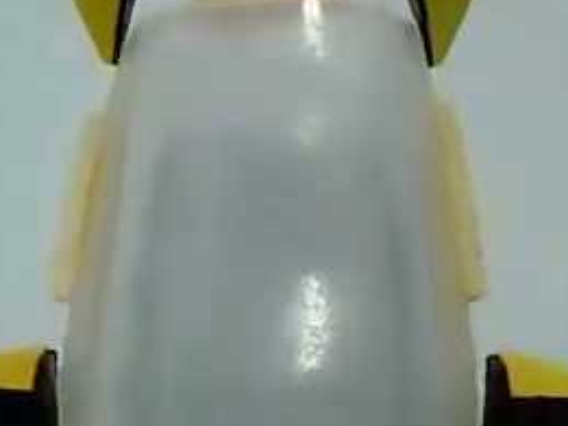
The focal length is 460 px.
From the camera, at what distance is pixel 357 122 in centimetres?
18.7

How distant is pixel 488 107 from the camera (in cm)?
21.9

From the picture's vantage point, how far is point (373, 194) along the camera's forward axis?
17.6 centimetres

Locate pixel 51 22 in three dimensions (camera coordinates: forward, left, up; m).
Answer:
(0.263, 0.158, 0.123)

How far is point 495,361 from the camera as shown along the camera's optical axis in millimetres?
109

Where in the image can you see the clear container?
[270,259]

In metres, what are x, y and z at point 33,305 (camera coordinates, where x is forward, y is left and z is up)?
(0.189, 0.115, -0.047)

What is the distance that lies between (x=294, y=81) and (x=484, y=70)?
0.114m

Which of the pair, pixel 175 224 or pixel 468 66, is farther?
pixel 468 66

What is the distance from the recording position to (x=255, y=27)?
19.3 cm

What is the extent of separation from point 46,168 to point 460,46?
237 mm

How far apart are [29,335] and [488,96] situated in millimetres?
257

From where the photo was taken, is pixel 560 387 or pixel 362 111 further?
pixel 362 111

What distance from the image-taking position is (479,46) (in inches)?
9.29

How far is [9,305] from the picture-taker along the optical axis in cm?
18.9

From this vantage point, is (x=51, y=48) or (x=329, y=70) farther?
(x=51, y=48)

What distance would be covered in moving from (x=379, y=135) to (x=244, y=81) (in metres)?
0.062

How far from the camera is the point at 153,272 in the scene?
16.6cm
